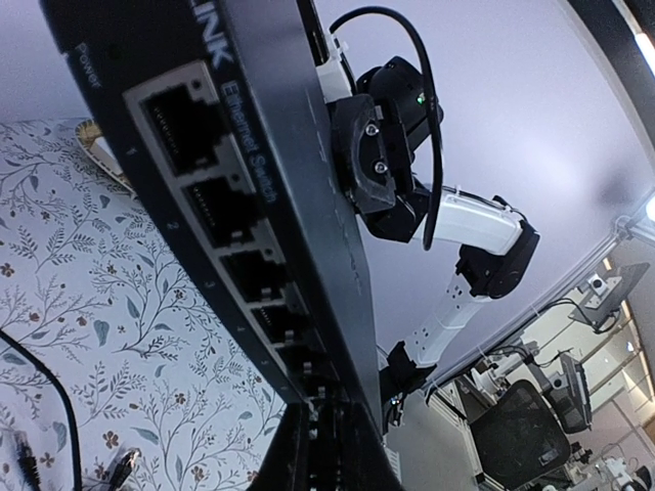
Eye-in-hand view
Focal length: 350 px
Q: Under 60 centimeters from the camera, pixel x=161, y=445? (Y/N)
A: Y
Q: Distance from camera: which is greater, pixel x=171, y=17 or pixel x=389, y=182?
A: Pixel x=389, y=182
Q: Please compute the straight-line distance between pixel x=538, y=467 and pixel x=362, y=78.
A: 176.9 centimeters
Q: Quick sanity check: pixel x=351, y=133 more than 20 centimeters out from the camera? (Y/N)
A: N
